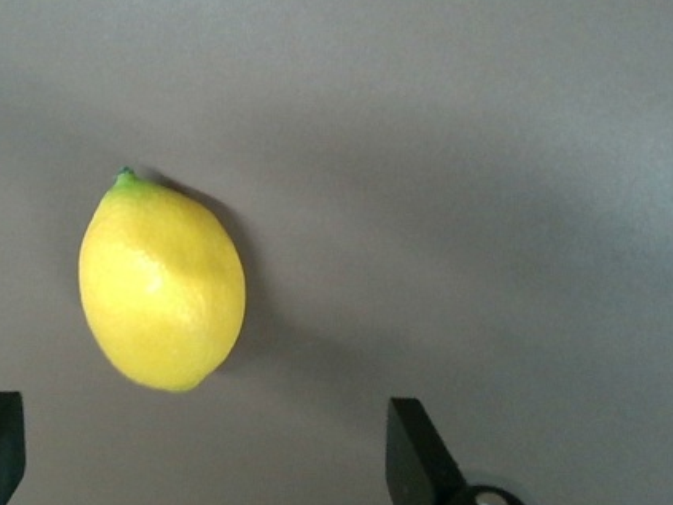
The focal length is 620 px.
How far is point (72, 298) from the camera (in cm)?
29.1
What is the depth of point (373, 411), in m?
0.288
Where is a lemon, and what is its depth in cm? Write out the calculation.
Location: (161, 273)
Edge pixels: (119, 368), (201, 204)
Size in the image = √((201 − 119)² + (368 − 204)²) = 183 px
Real size ≈ 7.2 cm
Distance from the camera = focal length × real size / size in the image = 620 × 7.2 / 183 = 24.4 cm
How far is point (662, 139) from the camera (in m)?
0.251
